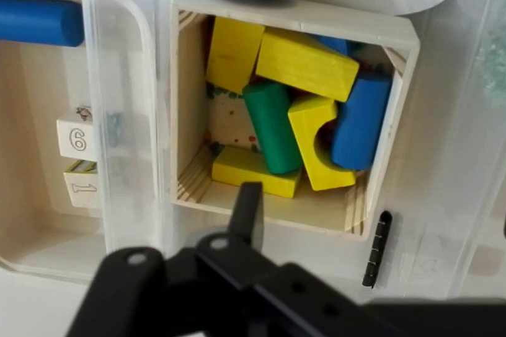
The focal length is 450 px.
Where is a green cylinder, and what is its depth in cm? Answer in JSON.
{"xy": [265, 96], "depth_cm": 28.6}
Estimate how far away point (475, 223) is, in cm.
23.1
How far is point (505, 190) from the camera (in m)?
0.344
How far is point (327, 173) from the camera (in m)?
0.304
